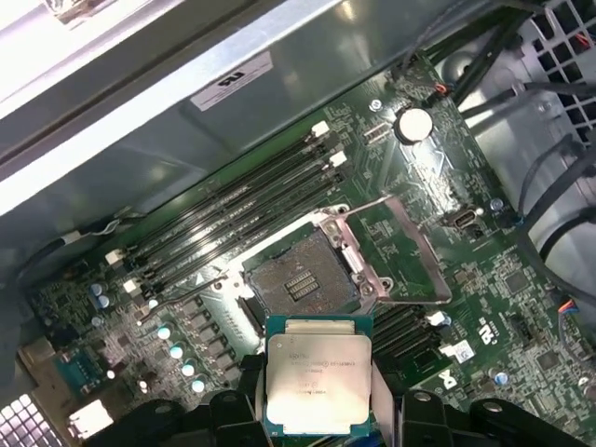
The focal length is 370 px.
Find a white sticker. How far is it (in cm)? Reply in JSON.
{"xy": [262, 64], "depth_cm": 12.5}
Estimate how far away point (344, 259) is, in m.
0.234
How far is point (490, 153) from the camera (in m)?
0.249
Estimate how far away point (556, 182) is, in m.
0.183
